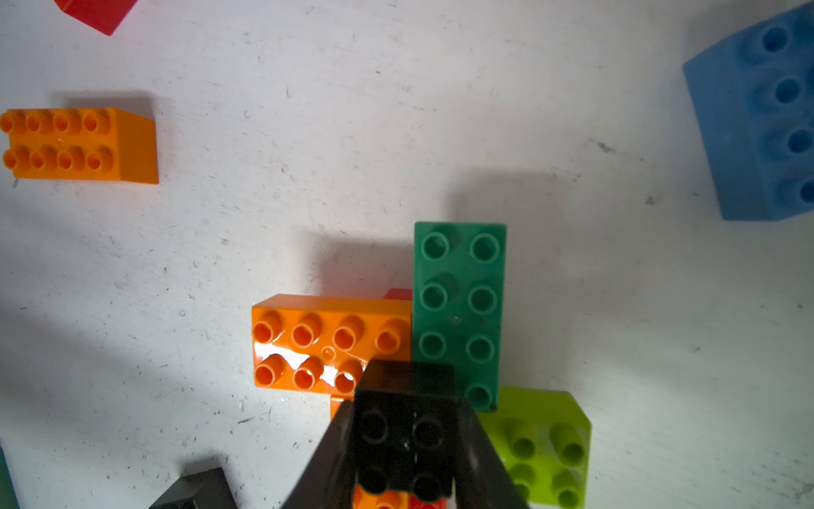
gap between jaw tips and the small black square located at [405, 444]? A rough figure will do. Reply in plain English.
Measured at the fingertips, my distance to the small black square located at [405, 444] is 1 cm.
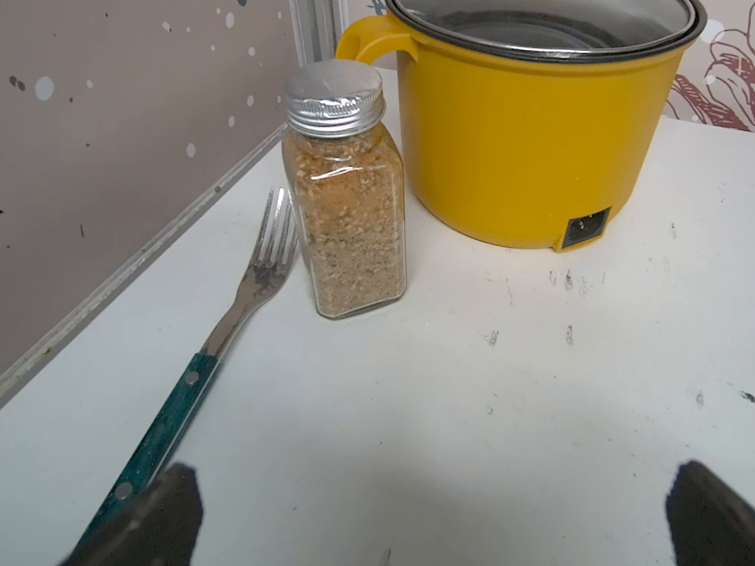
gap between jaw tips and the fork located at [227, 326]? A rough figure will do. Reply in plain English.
Measured at the fingertips, my distance to the fork located at [227, 326] is 18 cm.
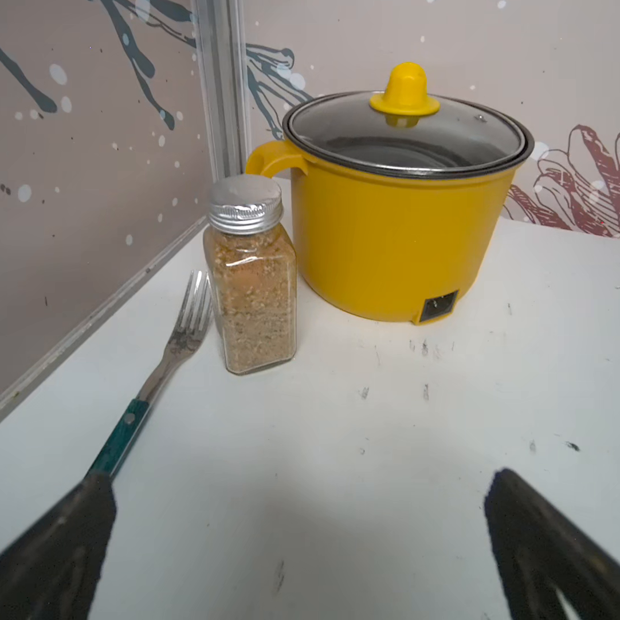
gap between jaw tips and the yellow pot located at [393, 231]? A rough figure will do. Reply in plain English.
Measured at the fingertips, my distance to the yellow pot located at [393, 231] is 18 cm.
